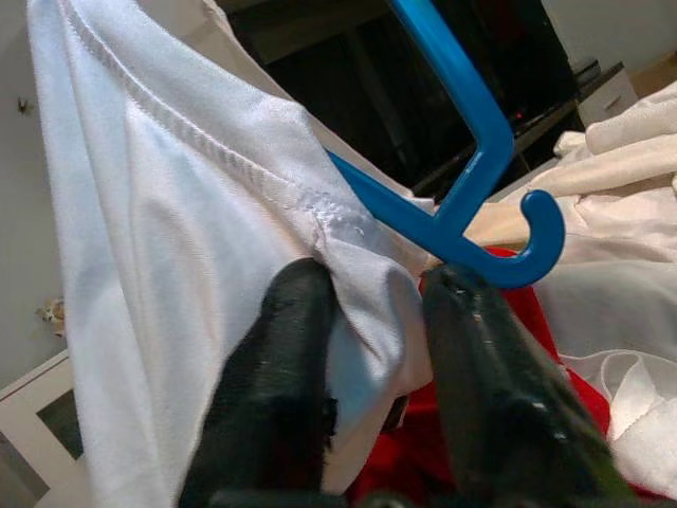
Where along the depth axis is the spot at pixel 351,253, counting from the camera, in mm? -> Approx. 89 millimetres
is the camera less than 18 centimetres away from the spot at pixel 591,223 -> No
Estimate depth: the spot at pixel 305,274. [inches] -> Approx. 3.3 inches
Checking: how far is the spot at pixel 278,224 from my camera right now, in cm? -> Approx. 10.3 centimetres
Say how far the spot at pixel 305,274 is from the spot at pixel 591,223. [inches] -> Approx. 12.0 inches
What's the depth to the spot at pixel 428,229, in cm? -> Approx. 10.7 centimetres
